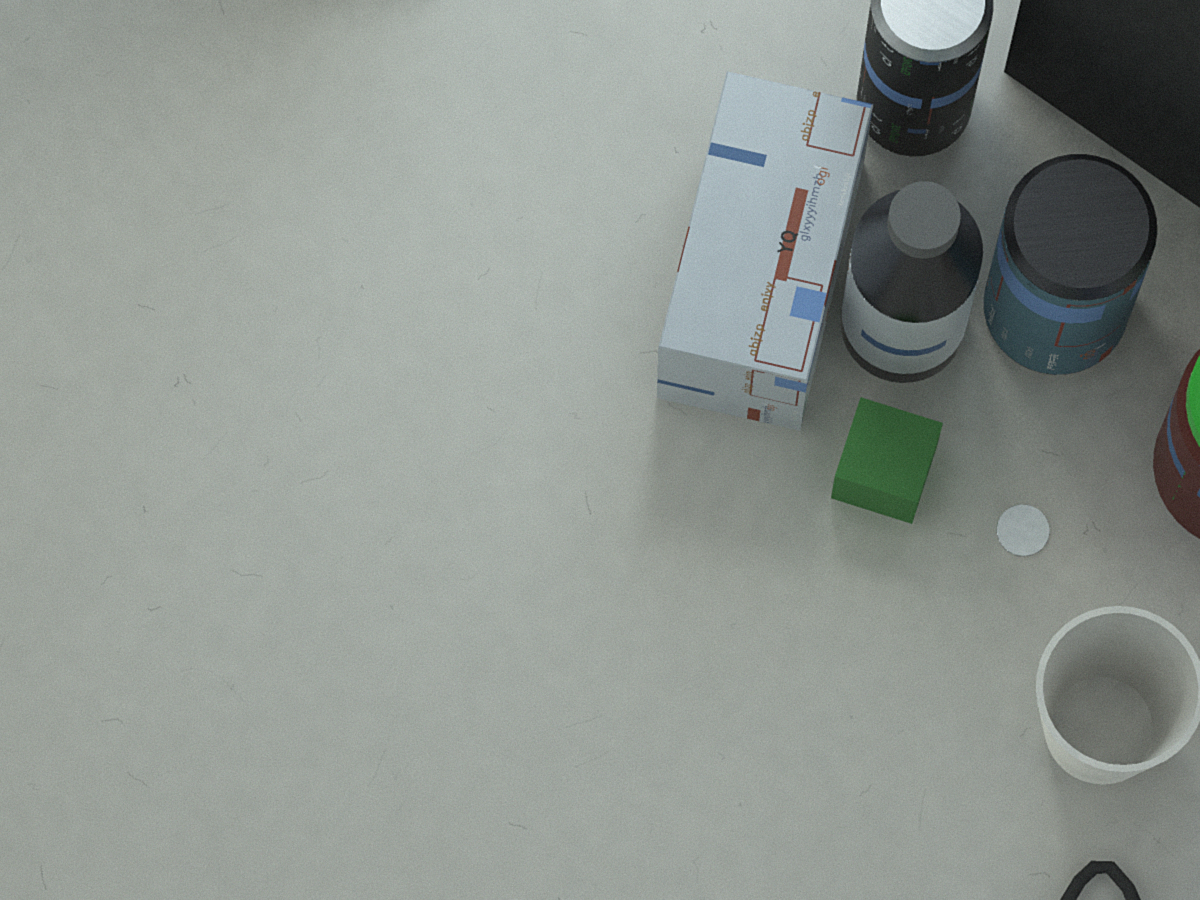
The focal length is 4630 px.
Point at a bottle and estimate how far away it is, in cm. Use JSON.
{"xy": [910, 283], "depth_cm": 197.2}
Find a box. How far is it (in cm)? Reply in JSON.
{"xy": [762, 251], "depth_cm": 202.2}
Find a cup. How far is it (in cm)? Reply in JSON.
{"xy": [1117, 693], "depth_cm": 204.7}
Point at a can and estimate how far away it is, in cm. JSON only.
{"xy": [1069, 263], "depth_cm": 197.7}
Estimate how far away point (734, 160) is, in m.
2.03
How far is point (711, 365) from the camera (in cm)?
201.8
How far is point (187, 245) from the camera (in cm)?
210.8
